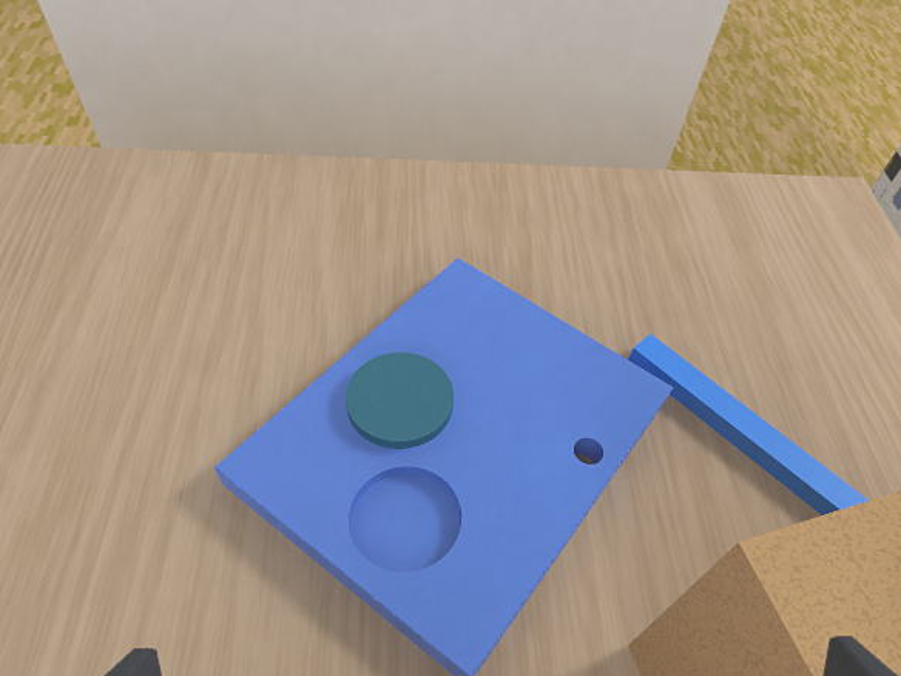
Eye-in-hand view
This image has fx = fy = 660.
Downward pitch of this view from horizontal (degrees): 51°
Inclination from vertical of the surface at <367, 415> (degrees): 90°
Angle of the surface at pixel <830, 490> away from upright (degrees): 89°
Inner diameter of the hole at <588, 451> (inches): 0.5 inches
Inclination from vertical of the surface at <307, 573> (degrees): 90°
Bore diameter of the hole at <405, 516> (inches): 1.7 inches
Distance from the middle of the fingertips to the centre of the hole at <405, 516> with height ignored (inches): 3.4 inches
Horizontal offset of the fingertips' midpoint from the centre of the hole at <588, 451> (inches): 5.1 inches
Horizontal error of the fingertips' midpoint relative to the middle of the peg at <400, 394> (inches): 5.4 inches
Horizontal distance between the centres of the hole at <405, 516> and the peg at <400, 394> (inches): 2.1 inches
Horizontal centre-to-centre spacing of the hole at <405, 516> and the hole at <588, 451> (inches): 3.2 inches
